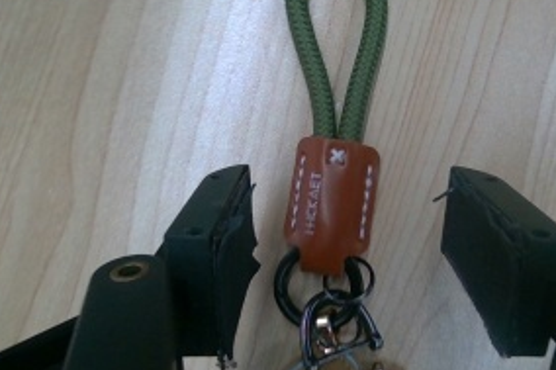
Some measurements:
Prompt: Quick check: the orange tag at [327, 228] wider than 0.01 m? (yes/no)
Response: yes

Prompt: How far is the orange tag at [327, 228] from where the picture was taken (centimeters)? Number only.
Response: 12.5

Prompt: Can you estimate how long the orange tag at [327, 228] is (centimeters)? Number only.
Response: 3.9

